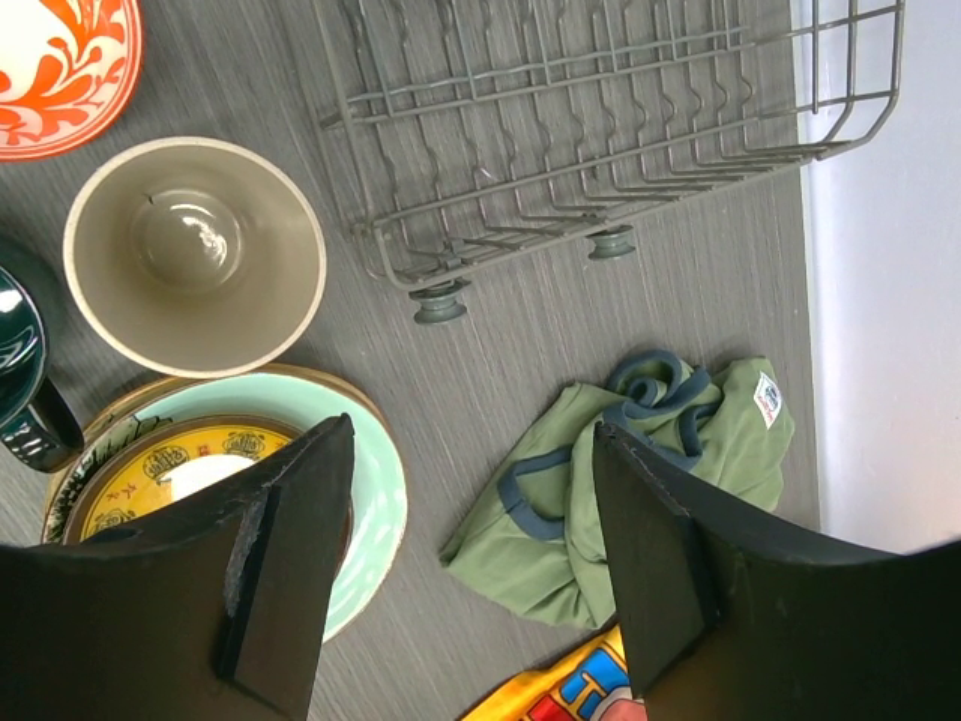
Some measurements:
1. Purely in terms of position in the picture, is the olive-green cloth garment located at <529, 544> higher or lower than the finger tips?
The olive-green cloth garment located at <529, 544> is lower in the picture.
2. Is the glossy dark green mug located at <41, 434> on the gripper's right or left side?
Left, I think.
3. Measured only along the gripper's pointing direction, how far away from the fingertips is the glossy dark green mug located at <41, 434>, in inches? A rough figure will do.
Looks like 2 inches.
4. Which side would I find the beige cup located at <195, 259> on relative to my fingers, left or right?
It's left for the beige cup located at <195, 259>.
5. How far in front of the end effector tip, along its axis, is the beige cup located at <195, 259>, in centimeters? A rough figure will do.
Approximately 17 centimeters.
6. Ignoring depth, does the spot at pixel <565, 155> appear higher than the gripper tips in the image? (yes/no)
Yes.
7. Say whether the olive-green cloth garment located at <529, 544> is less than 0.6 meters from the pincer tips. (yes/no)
Yes.
